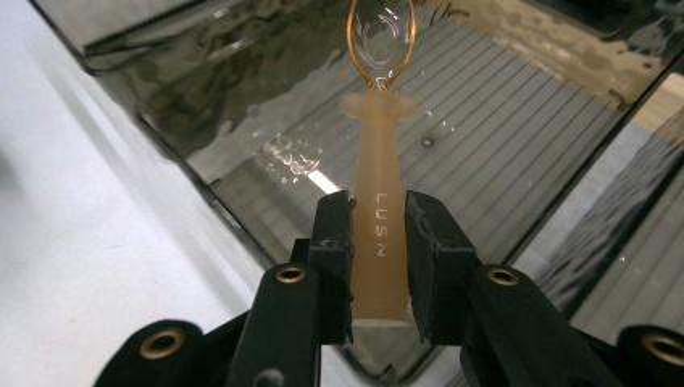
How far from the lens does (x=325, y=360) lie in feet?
0.559

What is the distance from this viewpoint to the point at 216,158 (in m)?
0.210

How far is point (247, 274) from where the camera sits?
192 mm

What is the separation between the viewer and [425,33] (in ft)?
0.924

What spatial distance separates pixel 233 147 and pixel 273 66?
0.054m

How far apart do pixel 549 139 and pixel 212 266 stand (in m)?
0.224

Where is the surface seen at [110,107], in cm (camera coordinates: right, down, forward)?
(-17.1, -6.4, 25.7)

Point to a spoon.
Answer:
(379, 162)

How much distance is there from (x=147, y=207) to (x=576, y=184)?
262 millimetres

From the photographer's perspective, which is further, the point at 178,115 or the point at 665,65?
the point at 665,65

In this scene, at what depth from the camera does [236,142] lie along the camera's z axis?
0.213 metres

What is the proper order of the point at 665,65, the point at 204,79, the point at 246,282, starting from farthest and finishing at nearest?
the point at 665,65 → the point at 246,282 → the point at 204,79

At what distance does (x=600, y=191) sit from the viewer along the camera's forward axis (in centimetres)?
20.7

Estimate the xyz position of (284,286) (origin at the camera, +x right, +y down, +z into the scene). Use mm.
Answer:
(-10, 17, 65)

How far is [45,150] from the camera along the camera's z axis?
0.241 metres

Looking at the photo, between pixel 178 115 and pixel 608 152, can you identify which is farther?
pixel 608 152

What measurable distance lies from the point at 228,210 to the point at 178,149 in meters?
0.048

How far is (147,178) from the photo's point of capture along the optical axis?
226mm
